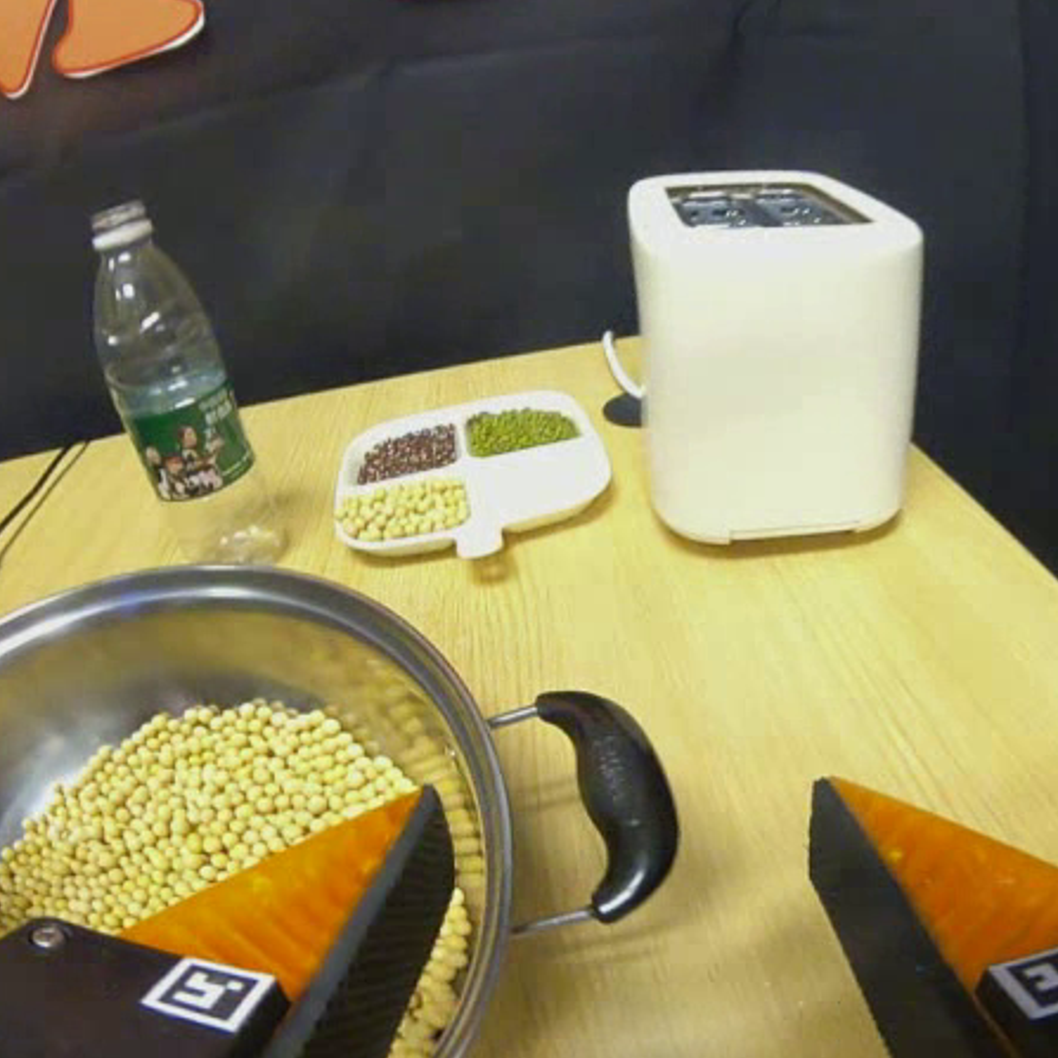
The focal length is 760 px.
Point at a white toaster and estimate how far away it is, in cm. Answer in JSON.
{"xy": [775, 259], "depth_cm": 27.0}
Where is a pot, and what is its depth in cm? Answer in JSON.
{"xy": [145, 644], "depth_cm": 25.9}
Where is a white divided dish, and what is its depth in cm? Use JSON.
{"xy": [533, 484], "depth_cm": 40.0}
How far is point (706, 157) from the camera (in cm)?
63.3
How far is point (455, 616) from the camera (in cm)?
33.4
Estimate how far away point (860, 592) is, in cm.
31.7
